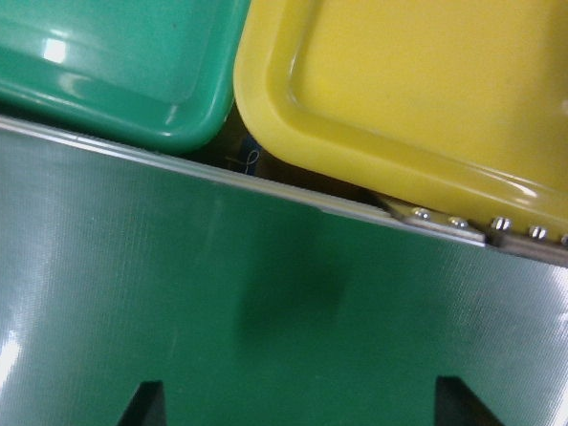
Is the straight-line separation between the yellow tray located at 426,102 and the gripper's fingertips at most 20 cm? (Y/N)
Answer:
Y
In the frame, are the gripper jaws left or right of the green tray located at 131,72?
Answer:
Right
Should the gripper move down or up in the image to stay away from the green tray located at 131,72?
Answer:
Down
Would the fingertips overshoot the level of the green tray located at 131,72 were the gripper moved 16 cm forward along its axis? (Y/N)
Answer:
Y
